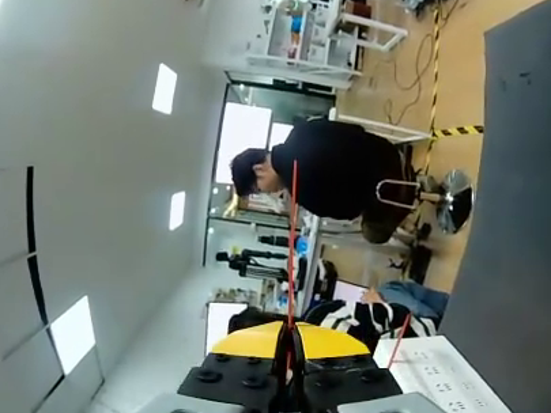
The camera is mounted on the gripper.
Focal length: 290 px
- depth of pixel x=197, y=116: 4.54 m.
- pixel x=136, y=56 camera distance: 2.39 m.
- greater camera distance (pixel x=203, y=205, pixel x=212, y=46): Pixel x=203, y=205.
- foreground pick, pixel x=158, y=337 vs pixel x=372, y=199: Pixel x=372, y=199.
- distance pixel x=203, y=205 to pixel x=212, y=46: 3.10 m.
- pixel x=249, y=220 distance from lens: 5.90 m.
